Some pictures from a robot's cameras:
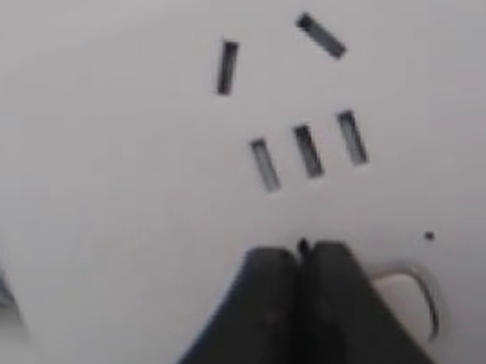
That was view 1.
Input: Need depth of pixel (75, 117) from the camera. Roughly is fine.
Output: It's about 13 cm away.
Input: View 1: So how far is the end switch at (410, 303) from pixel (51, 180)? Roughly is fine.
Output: Roughly 6 cm.
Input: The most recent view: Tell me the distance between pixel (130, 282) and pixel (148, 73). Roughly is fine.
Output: It's about 3 cm.
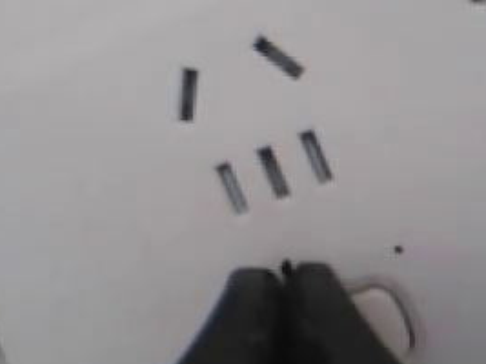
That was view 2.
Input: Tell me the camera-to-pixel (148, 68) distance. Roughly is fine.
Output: Roughly 13 cm.
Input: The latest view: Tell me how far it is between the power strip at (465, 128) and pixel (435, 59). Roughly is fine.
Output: Around 1 cm, point to point.
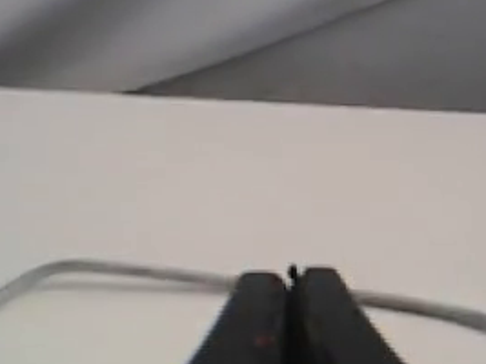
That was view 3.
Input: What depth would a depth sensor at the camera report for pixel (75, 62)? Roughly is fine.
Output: 88 cm from the camera.
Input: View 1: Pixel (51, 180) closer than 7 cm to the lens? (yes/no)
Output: No.
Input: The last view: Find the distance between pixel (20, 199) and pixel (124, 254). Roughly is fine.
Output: Close to 8 cm.
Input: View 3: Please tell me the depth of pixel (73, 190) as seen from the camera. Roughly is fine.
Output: Around 55 cm.
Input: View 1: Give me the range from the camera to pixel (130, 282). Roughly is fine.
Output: Its depth is about 14 cm.
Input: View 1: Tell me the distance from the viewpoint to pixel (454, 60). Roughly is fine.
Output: Close to 12 cm.
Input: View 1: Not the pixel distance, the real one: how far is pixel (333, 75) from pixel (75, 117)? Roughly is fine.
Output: That's roughly 4 cm.
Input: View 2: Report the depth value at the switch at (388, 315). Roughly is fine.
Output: 12 cm, roughly.
